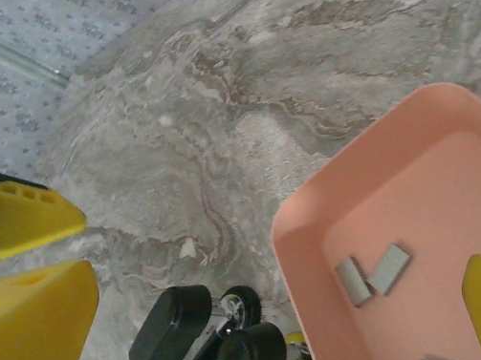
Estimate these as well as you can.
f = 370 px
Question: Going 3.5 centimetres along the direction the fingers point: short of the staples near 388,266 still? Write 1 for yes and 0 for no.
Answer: 1

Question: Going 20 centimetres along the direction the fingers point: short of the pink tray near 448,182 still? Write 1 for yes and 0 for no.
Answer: 0

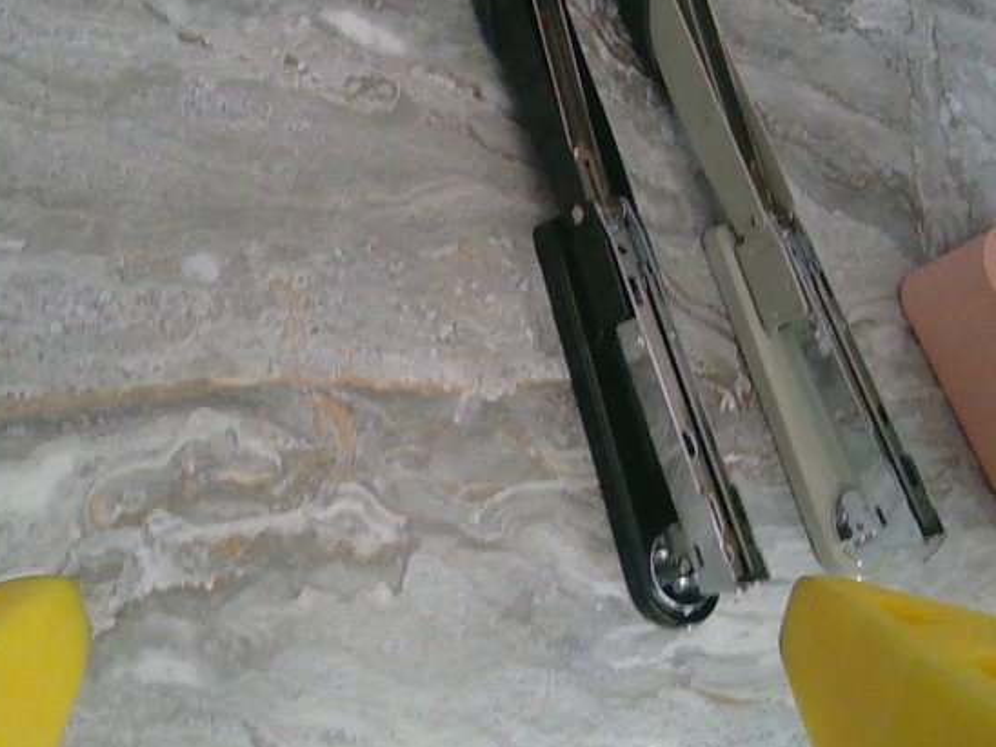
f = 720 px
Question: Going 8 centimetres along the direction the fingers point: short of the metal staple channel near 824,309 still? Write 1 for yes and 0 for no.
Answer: 1

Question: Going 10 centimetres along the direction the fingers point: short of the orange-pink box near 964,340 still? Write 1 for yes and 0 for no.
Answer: 1

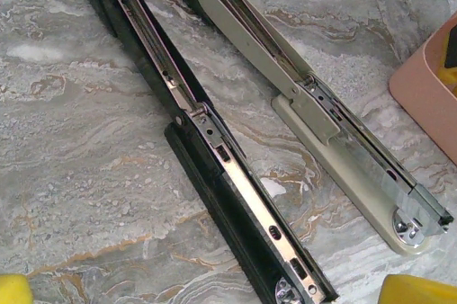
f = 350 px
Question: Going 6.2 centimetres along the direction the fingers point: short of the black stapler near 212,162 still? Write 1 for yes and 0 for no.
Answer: 1

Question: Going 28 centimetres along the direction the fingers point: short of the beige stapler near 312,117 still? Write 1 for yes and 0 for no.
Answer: 0

